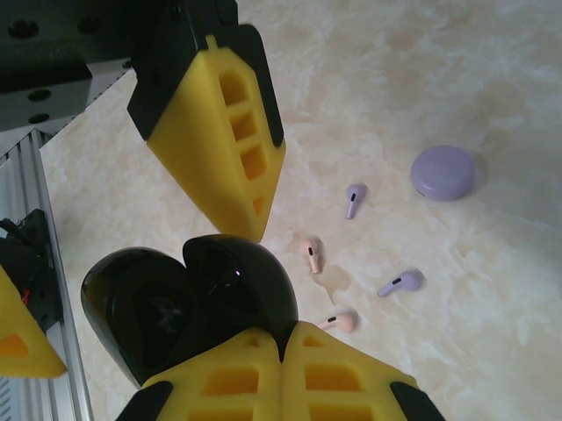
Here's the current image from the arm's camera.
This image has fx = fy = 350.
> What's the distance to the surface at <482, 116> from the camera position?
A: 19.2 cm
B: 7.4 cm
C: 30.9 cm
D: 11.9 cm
C
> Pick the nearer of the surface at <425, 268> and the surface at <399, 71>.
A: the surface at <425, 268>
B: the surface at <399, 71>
A
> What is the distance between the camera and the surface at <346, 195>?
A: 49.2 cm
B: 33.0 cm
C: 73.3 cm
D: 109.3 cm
B
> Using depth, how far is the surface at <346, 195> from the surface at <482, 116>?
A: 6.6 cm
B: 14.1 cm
B
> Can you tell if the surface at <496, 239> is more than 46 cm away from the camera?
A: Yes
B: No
B
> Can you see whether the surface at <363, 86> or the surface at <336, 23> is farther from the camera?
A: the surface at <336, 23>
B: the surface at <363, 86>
A
